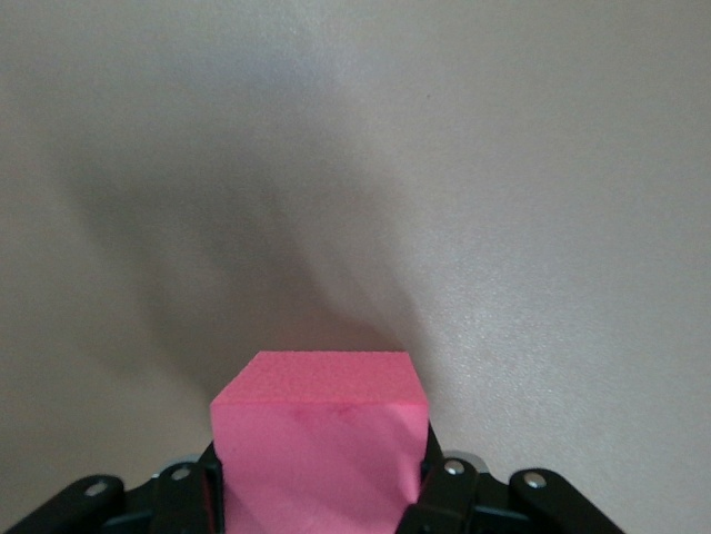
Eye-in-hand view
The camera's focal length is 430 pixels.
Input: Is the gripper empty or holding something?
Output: Holding something
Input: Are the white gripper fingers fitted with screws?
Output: Yes, but the fingers are black
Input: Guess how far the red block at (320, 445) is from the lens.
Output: It's 11.7 cm away.
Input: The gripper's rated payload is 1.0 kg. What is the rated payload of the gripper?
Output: The gripper's rated payload is 1.0 kg.
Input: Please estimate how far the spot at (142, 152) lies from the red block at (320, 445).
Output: roughly 13.2 cm
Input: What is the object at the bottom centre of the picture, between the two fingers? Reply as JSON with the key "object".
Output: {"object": "pink block"}
